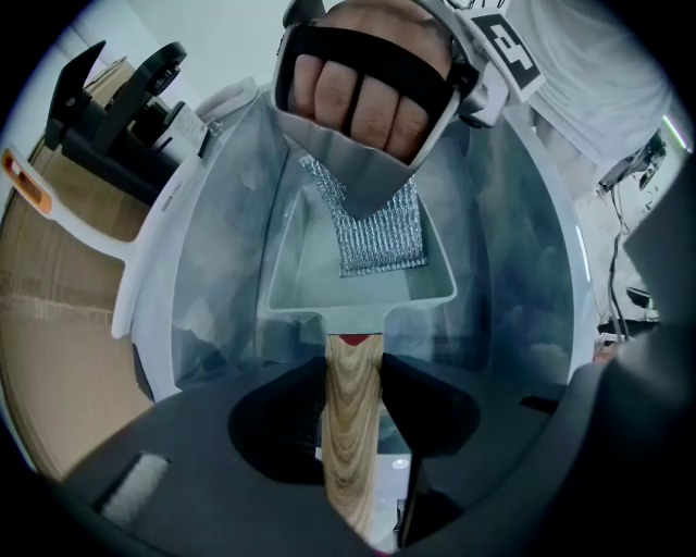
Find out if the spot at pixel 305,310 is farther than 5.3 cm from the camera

yep

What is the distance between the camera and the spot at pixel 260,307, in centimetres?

roughly 23.0 cm

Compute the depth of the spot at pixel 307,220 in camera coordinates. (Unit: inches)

roughly 8.8 in

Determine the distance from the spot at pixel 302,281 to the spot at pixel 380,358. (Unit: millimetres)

roughly 115 mm

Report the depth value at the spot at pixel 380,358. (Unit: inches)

roughly 4.0 in

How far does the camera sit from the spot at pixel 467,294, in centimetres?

roughly 18.7 cm

